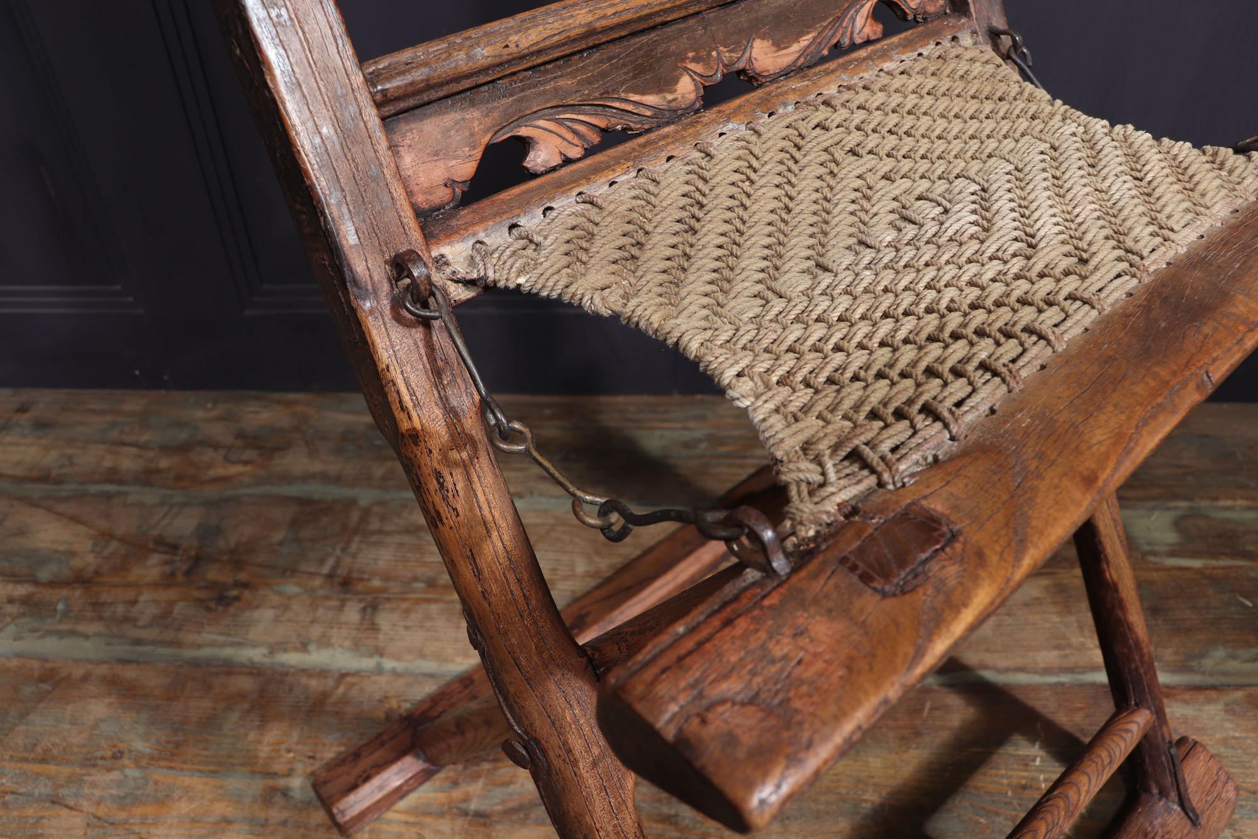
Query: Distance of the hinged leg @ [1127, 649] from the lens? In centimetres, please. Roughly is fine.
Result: Approx. 94 centimetres.
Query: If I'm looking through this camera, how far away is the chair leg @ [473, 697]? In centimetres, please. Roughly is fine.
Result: Approx. 99 centimetres.
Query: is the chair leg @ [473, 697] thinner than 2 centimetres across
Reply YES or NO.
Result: NO.
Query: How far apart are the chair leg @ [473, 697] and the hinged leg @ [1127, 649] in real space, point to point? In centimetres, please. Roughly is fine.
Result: Approx. 46 centimetres.
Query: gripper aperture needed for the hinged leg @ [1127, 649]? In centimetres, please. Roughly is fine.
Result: Approx. 3 centimetres.
